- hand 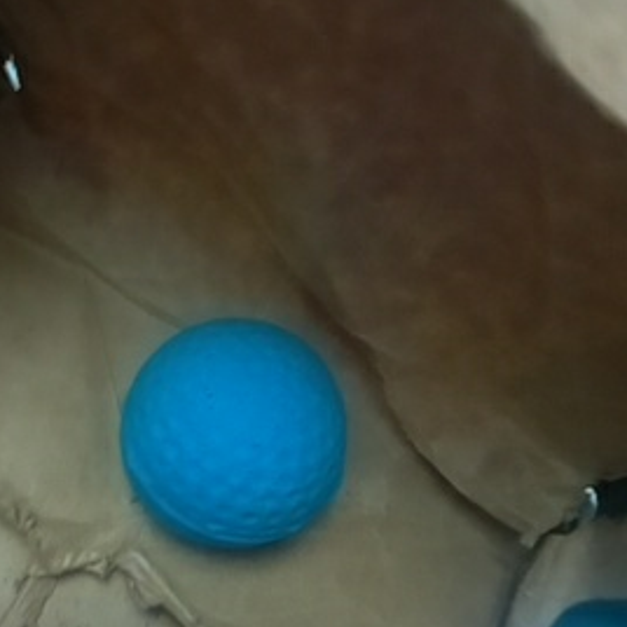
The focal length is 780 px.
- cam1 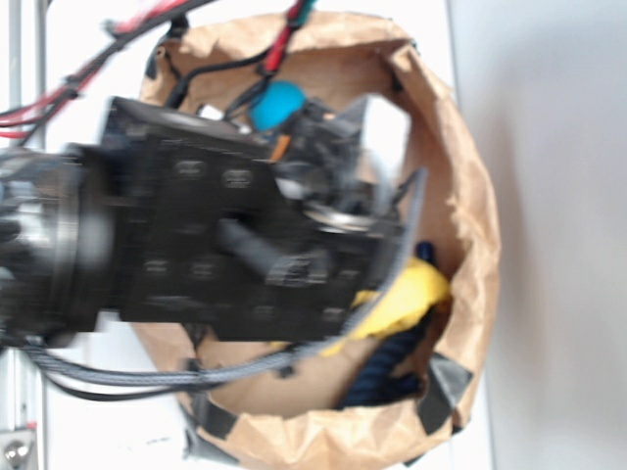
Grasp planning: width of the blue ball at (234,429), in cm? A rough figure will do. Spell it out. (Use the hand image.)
four centimetres
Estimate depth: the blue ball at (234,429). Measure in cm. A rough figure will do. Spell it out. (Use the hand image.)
thirteen centimetres
